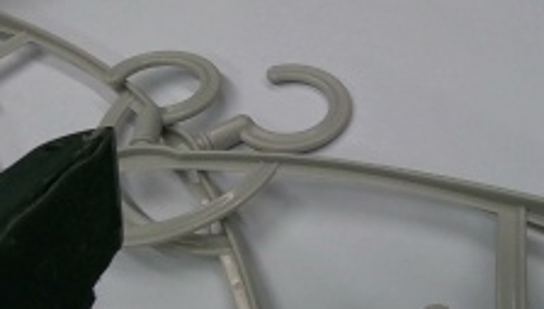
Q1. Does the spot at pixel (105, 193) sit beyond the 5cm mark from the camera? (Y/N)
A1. Y.

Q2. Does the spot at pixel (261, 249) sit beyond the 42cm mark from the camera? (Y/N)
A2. N.

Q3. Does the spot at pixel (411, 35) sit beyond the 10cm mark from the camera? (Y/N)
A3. Y.

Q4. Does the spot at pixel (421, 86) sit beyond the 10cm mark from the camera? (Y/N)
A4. Y.

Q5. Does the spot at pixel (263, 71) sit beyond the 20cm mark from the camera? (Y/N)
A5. Y.

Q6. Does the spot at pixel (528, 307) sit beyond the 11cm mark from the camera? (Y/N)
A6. Y.

